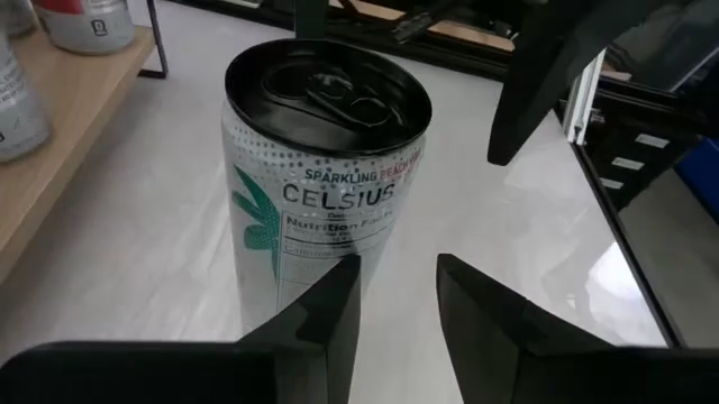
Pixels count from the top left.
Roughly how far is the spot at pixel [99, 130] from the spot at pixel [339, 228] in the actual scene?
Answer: 22.0cm
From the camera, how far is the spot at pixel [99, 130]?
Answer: 23.5cm
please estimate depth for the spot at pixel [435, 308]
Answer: 23.7cm
